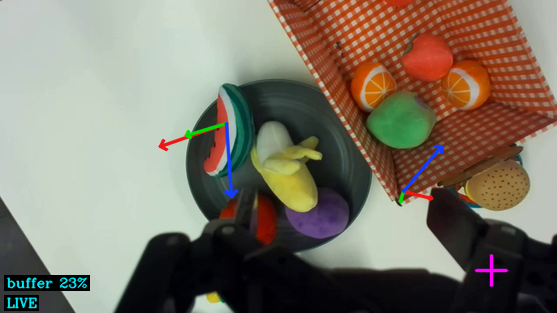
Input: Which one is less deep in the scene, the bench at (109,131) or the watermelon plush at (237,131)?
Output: watermelon plush
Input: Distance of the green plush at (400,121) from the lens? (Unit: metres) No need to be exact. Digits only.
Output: 0.34
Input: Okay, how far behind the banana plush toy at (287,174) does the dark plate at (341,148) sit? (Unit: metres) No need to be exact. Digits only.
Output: 0.07
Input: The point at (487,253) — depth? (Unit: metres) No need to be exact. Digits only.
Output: 0.09
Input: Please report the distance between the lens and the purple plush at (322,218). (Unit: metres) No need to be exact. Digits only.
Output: 0.41
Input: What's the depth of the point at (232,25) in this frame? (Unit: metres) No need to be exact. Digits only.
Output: 0.42
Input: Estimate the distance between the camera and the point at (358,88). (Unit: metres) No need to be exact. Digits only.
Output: 0.37
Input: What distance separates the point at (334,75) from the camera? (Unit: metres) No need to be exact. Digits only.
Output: 0.37
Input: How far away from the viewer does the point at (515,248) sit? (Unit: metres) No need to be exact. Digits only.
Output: 0.10
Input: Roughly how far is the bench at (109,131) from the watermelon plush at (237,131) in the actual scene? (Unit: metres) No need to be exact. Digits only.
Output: 0.23
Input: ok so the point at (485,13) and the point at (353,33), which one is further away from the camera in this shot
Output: point at (353,33)
